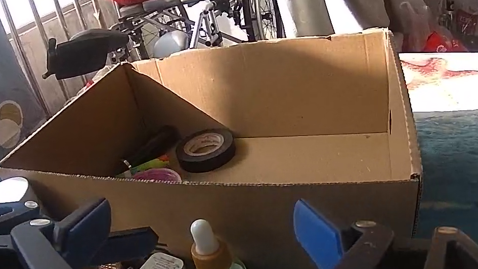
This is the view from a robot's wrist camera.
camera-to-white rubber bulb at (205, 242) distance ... 7.6 inches.
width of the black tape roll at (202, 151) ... 2.5 inches.
